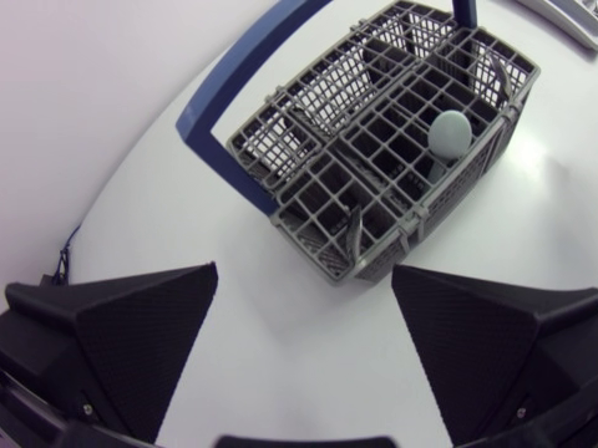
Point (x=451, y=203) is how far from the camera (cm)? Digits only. 21.6
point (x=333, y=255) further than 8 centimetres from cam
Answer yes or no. yes
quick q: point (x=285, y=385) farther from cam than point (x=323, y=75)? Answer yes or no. yes
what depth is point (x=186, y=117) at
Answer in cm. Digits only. 10.7
